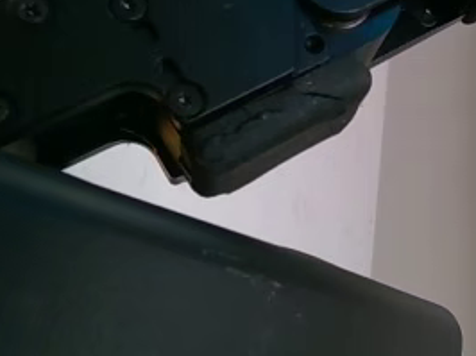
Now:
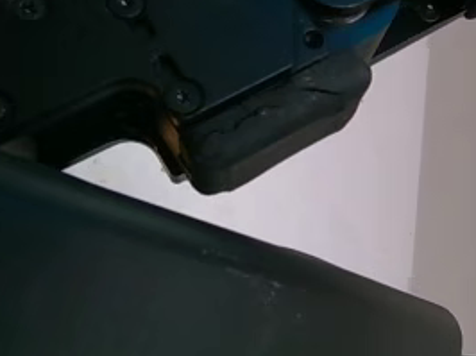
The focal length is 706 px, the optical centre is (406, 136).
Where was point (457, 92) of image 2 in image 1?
[419, 83]
